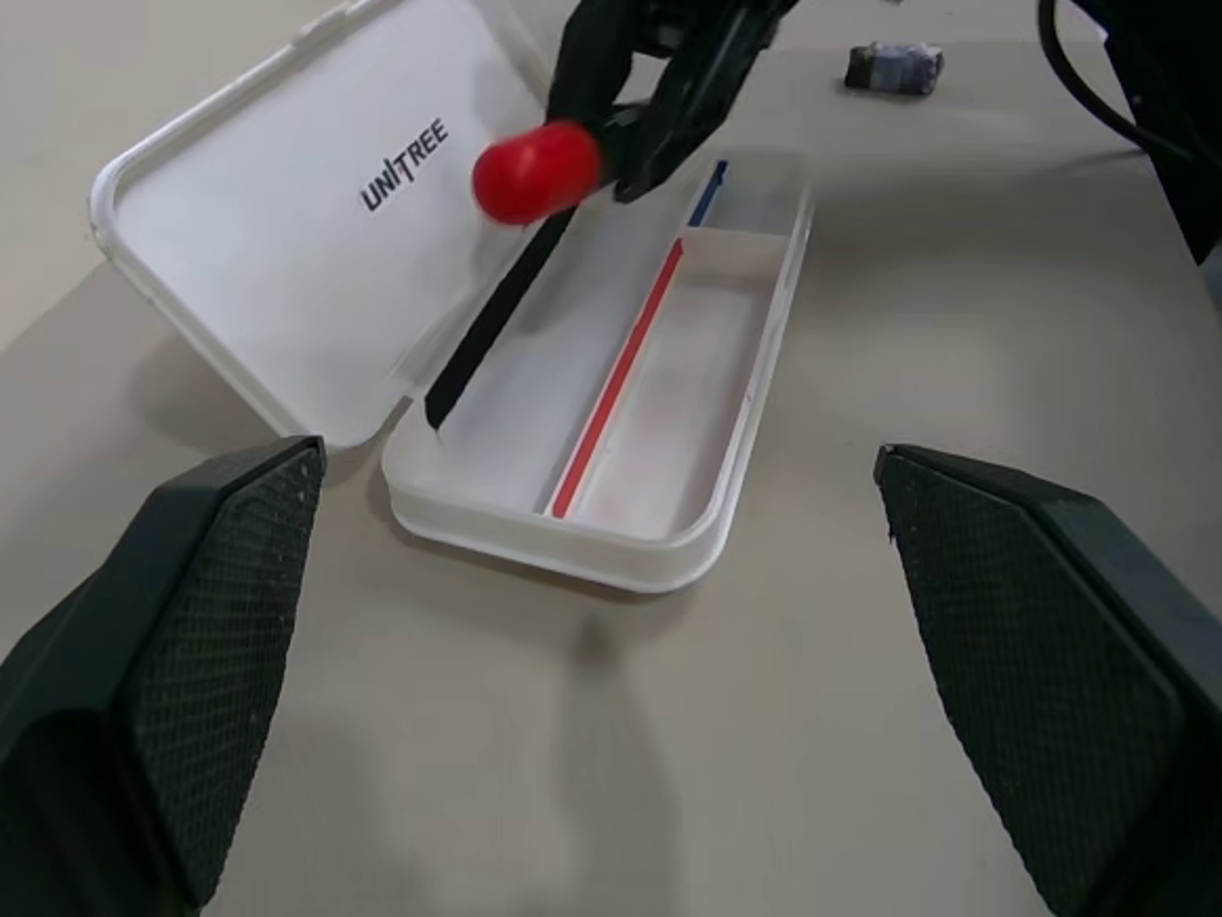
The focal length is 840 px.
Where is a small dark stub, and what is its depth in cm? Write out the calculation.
Position in the image: (892, 68)
Opposite edges: (849, 68), (941, 73)
Size in pixels = sqrt((941 - 849)^2 + (73 - 68)^2) = 92 px
Real size: about 3.9 cm
Depth = focal length * real size / size in pixels = 840 * 3.9 / 92 = 35.6 cm
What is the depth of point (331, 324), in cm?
22.6
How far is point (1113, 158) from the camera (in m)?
0.314
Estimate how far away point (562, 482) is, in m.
0.214
